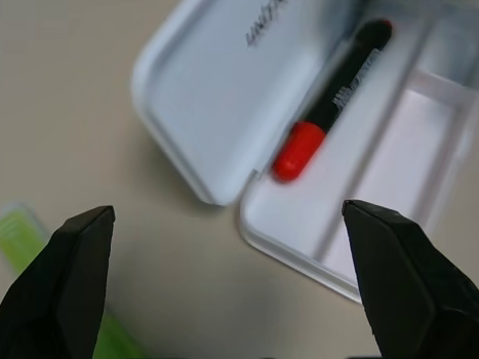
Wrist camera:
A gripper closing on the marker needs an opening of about 0.013 meters.
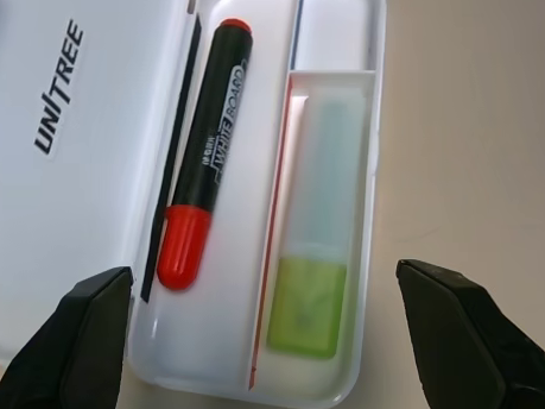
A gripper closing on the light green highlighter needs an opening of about 0.027 meters.
